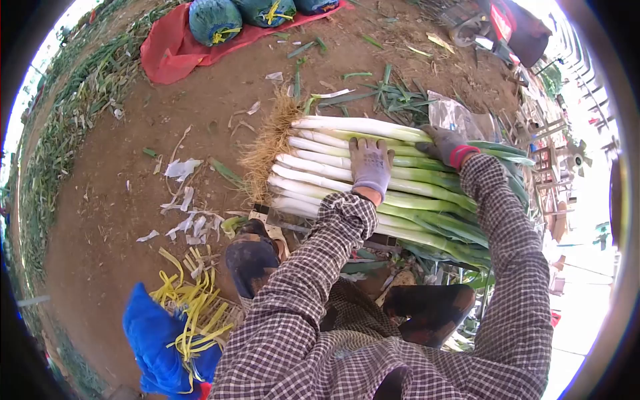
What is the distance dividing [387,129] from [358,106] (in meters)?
0.568

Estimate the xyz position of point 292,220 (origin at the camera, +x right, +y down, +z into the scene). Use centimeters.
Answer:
(-6.2, 5.5, 61.1)

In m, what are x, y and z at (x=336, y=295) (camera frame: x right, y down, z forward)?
(0.078, 0.316, 0.638)

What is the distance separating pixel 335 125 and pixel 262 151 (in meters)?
0.179

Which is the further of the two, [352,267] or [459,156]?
[352,267]

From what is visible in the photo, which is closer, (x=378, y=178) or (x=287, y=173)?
(x=378, y=178)

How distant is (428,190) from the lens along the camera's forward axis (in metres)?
0.400

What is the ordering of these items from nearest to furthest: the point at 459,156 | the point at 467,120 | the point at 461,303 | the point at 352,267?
1. the point at 459,156
2. the point at 461,303
3. the point at 352,267
4. the point at 467,120

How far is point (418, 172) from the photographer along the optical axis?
411 millimetres

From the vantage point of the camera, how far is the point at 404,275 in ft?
2.561

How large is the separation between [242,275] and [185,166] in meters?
0.698

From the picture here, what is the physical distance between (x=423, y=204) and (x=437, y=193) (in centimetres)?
4.6

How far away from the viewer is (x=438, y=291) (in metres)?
0.498

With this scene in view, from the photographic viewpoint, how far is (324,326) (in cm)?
40.1

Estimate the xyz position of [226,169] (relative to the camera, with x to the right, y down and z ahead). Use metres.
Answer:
(-0.369, -0.136, 0.810)

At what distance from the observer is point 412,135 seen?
0.421m

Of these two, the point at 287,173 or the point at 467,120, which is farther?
the point at 467,120

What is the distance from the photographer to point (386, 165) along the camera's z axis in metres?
0.392

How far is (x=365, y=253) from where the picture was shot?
80.8 cm

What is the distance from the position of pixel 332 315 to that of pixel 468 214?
402 millimetres

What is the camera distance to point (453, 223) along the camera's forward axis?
1.273ft

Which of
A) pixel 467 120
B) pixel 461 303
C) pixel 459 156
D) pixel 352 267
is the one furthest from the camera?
pixel 467 120

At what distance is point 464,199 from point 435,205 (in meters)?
0.081
